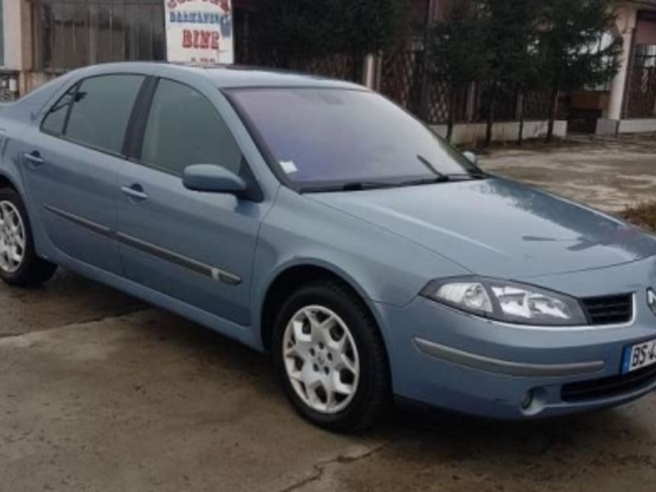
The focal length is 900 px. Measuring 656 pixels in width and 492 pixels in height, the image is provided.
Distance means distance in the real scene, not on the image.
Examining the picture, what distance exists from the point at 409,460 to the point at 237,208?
1.35 metres

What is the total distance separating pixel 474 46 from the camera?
49.4 ft

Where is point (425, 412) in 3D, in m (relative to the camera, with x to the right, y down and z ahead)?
(0.40, 0.69, 3.72)

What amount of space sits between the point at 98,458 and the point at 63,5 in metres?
14.0

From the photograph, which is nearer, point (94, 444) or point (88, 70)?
point (94, 444)

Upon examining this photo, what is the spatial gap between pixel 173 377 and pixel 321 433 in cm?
92

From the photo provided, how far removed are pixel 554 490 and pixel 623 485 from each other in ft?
0.97

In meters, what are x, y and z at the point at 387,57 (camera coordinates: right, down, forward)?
(1.03, -3.27, 15.56)

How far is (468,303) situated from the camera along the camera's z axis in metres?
3.31

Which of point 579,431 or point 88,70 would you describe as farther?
point 88,70

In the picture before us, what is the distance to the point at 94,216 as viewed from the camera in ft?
15.7

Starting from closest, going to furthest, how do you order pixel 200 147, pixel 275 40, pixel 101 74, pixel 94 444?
1. pixel 94 444
2. pixel 200 147
3. pixel 101 74
4. pixel 275 40

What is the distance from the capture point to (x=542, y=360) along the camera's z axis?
324 cm

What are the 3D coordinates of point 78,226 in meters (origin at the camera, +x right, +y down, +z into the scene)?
(-1.37, -0.11, 4.93)

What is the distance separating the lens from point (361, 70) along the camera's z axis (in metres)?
15.5

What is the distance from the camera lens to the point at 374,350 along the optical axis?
3.53 m

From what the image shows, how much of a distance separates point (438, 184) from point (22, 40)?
45.5 ft

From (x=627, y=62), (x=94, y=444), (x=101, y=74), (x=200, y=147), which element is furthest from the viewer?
(x=627, y=62)

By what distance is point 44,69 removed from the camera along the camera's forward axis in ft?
54.2

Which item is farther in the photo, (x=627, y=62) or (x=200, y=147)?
(x=627, y=62)

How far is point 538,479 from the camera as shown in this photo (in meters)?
3.47

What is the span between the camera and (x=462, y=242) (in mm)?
3542

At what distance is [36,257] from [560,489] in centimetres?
347
